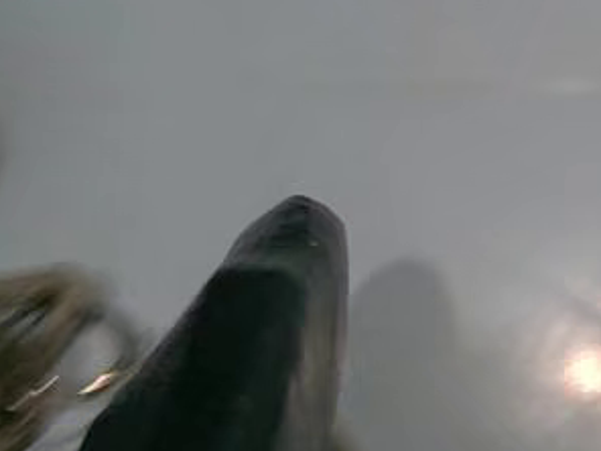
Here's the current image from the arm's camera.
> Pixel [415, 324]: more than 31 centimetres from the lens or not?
no
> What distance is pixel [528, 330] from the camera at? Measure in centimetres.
13.0 centimetres
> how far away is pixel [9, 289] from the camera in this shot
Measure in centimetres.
13.2 centimetres
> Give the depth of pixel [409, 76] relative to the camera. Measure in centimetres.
16.8 centimetres
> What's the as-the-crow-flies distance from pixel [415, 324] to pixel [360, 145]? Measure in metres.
0.040 metres
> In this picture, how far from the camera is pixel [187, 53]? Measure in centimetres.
17.2 centimetres
